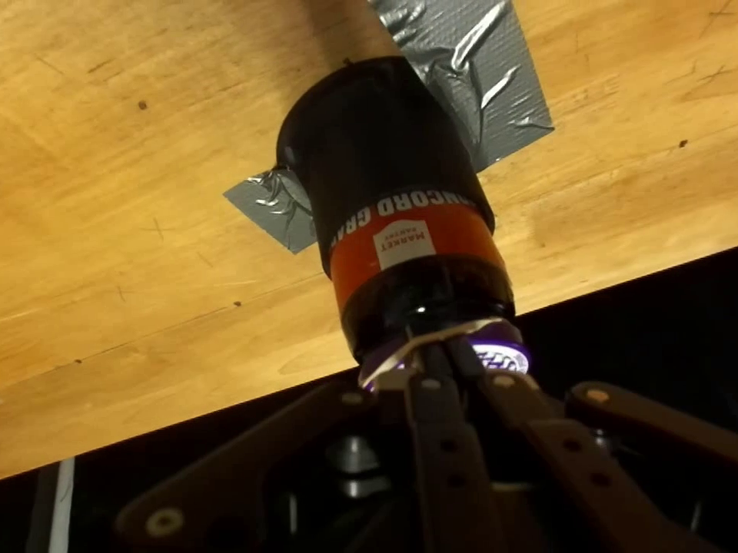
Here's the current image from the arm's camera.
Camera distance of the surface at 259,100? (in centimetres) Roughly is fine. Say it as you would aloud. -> Twenty-six centimetres.
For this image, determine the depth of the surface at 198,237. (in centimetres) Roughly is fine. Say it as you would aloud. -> Thirty-three centimetres.
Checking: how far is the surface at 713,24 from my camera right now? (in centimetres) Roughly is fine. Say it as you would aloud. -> Twenty-eight centimetres.
